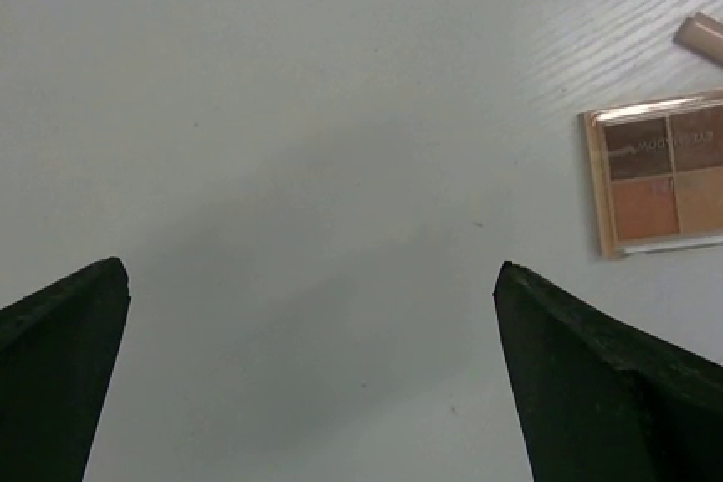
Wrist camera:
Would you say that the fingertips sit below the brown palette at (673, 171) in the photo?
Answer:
yes
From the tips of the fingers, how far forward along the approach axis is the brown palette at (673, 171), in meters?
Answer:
0.106 meters
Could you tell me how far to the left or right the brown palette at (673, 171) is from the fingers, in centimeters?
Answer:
right 15.2 centimeters
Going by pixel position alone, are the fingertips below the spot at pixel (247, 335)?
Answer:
no
